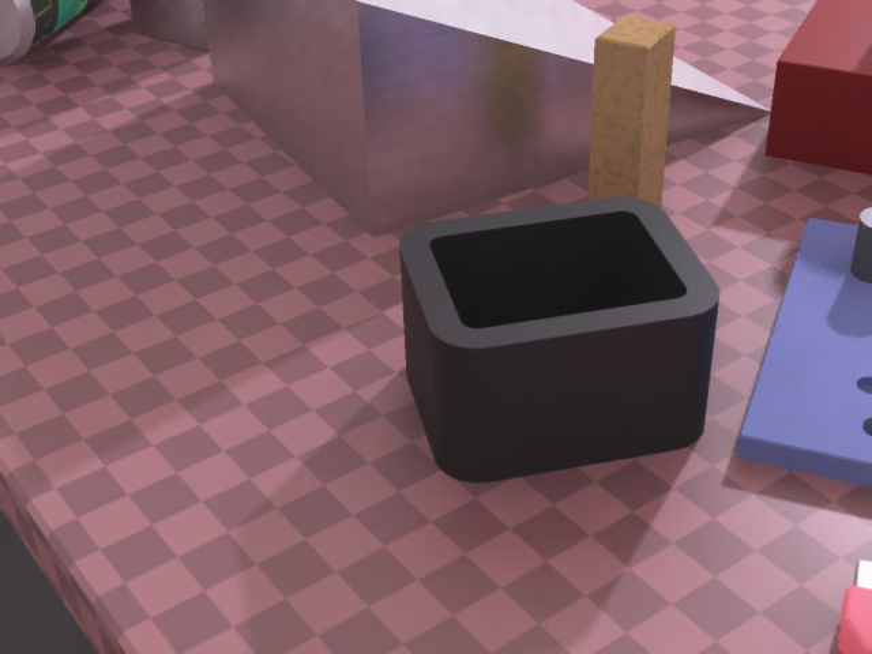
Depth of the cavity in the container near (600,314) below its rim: 3.8 centimetres
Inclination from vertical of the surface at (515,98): 0 degrees
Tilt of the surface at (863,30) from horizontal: 0 degrees
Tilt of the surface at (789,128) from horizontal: 90 degrees
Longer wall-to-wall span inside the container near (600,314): 6.3 centimetres
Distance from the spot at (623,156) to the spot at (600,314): 11.4 centimetres
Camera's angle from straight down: 55 degrees
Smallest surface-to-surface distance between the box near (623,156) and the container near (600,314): 4.8 centimetres
